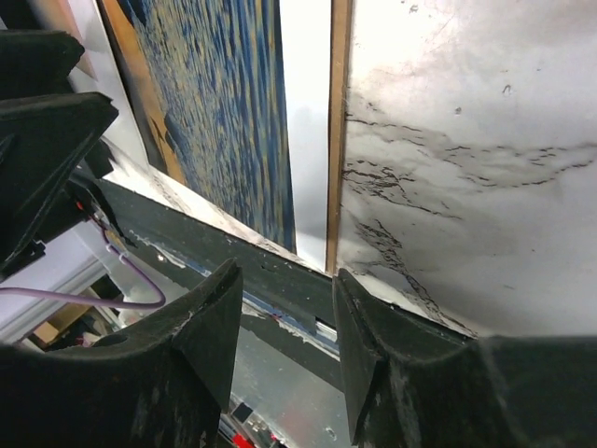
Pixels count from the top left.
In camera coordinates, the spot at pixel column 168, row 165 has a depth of 21.1 cm.
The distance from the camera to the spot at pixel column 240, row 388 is 57.8 cm.
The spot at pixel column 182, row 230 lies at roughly 27.9 cm from the camera.
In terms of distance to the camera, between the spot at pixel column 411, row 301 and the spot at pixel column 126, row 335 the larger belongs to the spot at pixel column 411, row 301.
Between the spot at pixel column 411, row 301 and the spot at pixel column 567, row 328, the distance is 5.3 cm.
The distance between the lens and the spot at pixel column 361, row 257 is 14.8 cm.
